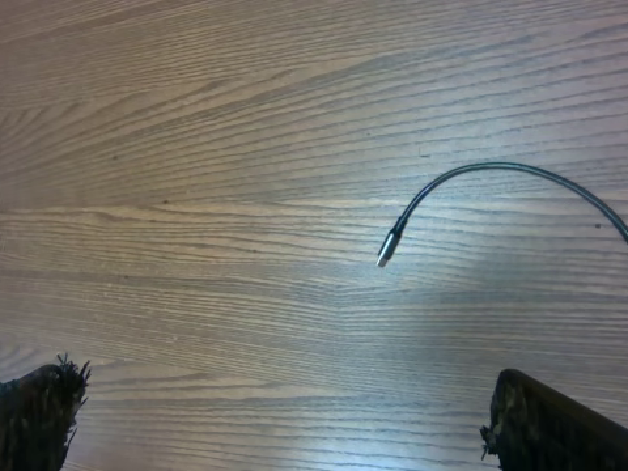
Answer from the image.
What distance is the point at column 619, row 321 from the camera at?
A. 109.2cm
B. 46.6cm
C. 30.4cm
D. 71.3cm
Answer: C
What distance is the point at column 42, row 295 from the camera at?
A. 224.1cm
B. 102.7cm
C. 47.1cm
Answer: C
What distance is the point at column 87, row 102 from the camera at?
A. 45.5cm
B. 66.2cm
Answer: A
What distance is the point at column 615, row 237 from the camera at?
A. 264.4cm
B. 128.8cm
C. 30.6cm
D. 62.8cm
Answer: C
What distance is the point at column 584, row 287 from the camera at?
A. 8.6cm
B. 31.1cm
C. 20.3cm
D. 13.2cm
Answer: B
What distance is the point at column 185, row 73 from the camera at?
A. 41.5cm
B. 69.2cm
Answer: A
